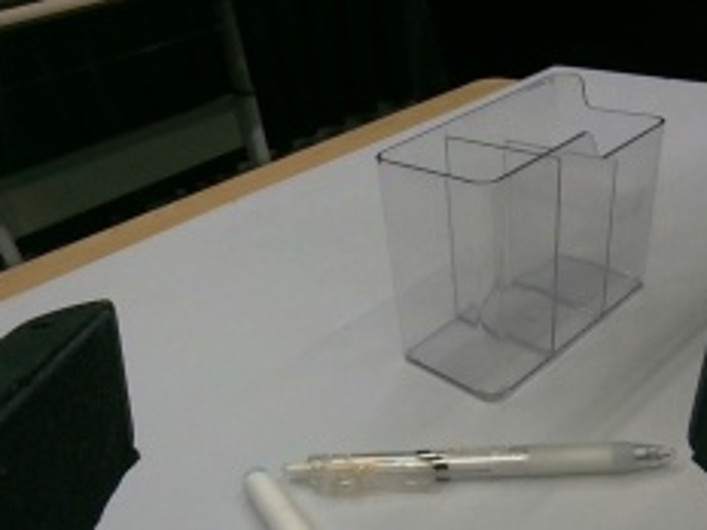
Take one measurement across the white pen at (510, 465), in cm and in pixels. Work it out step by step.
Actual size ≈ 15.0 cm
Endpoints: (288, 477), (671, 458)
Size in the image = √((671 − 288)² + (477 − 458)²) = 383 px
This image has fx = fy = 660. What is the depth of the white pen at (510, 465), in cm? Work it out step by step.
Distance from the camera = focal length × actual size / size in the image = 660 × 15.0 / 383 = 25.8 cm
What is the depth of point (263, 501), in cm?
25.3
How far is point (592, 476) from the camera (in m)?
0.25
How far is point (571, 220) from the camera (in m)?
0.27
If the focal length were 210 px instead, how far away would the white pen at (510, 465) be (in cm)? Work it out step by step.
Distance from the camera = focal length × actual size / size in the image = 210 × 15.0 / 383 = 8.2 cm
